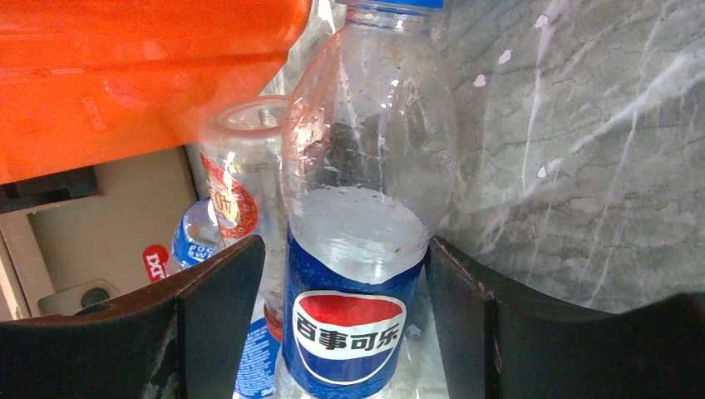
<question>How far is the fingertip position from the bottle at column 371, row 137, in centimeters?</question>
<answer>5.7 cm away.</answer>
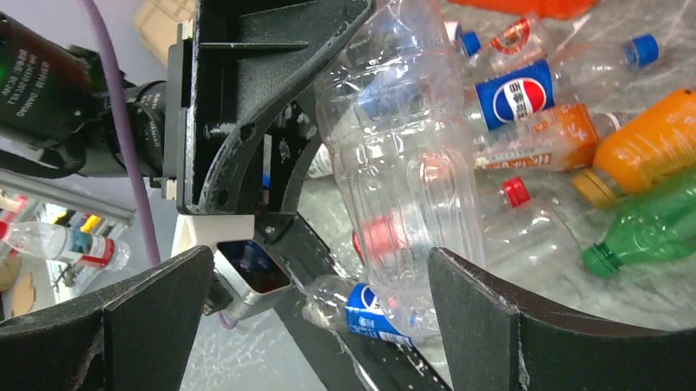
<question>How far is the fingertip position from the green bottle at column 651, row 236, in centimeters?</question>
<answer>31.8 cm away.</answer>
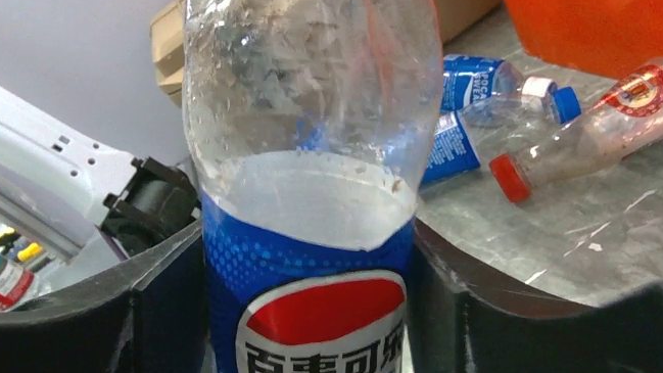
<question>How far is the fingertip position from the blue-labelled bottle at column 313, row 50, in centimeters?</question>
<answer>7.2 cm away.</answer>
